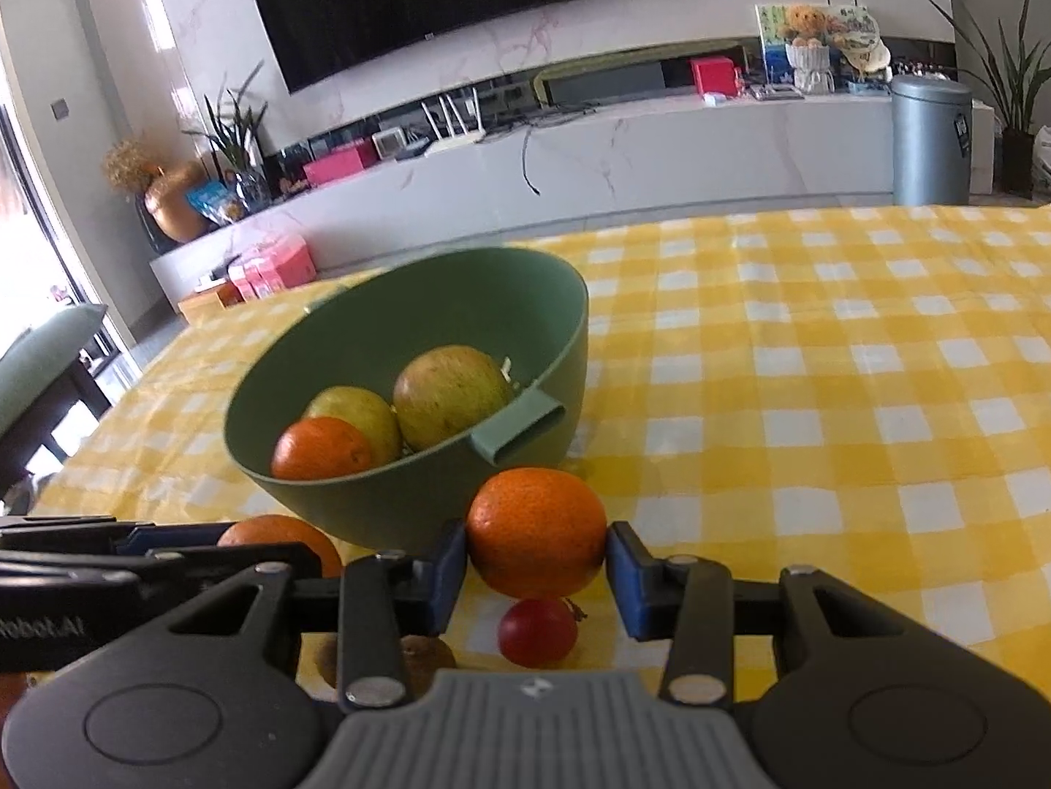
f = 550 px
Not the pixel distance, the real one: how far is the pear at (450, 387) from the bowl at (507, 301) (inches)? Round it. Around 4 in.
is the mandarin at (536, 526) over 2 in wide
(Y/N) N.
